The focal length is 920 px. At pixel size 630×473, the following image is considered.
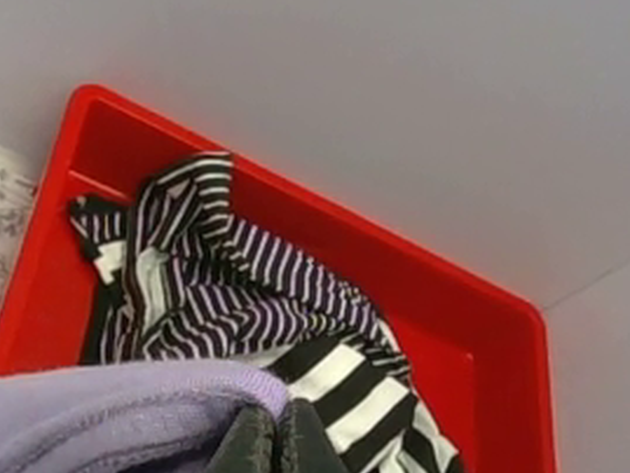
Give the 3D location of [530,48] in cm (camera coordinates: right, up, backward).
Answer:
(13.6, 11.8, -59.6)

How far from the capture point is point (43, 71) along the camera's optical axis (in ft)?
2.06

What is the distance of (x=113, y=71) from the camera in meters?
0.63

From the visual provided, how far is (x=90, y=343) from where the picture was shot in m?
0.61

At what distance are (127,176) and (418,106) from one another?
21.6cm

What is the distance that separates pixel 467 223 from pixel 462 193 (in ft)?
0.11

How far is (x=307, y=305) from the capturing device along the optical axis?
632mm

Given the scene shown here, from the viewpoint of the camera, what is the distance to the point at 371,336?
657 mm

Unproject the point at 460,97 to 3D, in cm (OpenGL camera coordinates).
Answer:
(9.7, 9.3, -62.9)

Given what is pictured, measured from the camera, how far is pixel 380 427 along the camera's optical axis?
0.62 metres

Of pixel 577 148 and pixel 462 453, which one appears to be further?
pixel 462 453

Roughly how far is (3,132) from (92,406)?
553 millimetres

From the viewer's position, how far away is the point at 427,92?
0.63m

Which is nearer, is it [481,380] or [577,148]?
[577,148]

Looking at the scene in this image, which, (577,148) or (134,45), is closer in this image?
(134,45)

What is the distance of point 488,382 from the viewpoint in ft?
2.63

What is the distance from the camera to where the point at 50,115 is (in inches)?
25.87

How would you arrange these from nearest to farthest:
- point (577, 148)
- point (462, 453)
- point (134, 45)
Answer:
1. point (134, 45)
2. point (577, 148)
3. point (462, 453)

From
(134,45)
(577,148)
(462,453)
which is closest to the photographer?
(134,45)

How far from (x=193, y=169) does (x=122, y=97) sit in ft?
0.23

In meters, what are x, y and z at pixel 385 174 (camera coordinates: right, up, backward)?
(0.052, 0.045, -0.690)

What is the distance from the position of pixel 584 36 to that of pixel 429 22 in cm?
9.6
